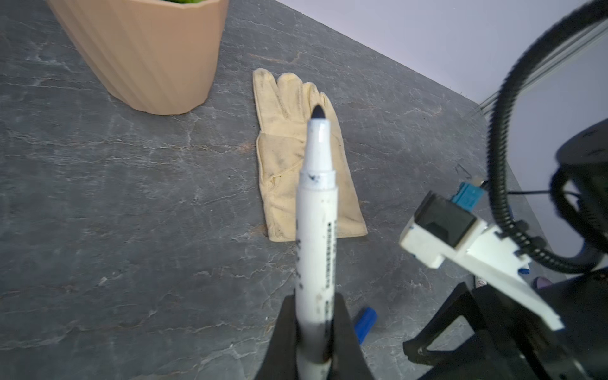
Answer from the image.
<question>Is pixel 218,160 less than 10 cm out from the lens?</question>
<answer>no</answer>
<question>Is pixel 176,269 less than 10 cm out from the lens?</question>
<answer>no</answer>
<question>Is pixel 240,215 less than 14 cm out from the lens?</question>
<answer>no</answer>
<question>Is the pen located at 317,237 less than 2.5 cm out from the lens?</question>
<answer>no</answer>
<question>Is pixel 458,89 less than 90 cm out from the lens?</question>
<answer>yes</answer>
